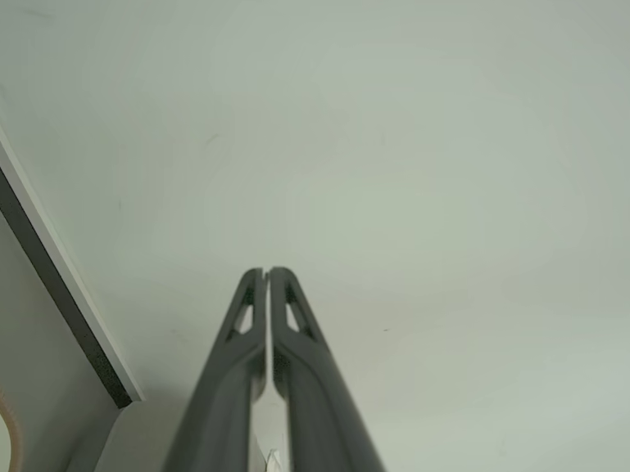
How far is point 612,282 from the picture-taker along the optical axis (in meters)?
0.737

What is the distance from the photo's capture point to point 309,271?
27.16 inches

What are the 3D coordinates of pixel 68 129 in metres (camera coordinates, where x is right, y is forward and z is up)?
(-0.362, 0.543, 0.159)

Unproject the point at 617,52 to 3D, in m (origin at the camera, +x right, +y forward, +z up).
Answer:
(0.384, 0.556, 0.235)

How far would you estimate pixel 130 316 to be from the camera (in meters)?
0.722

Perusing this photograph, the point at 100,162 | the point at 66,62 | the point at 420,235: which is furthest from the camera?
the point at 420,235

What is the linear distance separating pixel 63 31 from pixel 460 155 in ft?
1.873

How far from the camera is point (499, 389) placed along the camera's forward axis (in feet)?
2.826

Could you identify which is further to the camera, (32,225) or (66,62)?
(32,225)

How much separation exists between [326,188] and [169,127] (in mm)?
249

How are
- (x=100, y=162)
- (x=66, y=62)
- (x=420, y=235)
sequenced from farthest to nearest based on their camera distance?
(x=420, y=235), (x=100, y=162), (x=66, y=62)

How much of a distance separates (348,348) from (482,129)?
0.445 meters

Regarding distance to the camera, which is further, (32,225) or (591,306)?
(591,306)

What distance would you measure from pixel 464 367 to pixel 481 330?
9.7 centimetres

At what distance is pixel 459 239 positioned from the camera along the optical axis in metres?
0.681

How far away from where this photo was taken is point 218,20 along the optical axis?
19.58 inches

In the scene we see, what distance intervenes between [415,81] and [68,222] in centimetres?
57.7

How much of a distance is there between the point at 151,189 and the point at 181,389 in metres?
0.470

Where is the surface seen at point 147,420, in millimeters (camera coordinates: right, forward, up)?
(-292, 653, -325)

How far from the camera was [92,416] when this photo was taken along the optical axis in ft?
2.441

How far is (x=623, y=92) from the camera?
1.907 feet

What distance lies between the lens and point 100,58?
50.3cm

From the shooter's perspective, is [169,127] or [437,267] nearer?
[169,127]
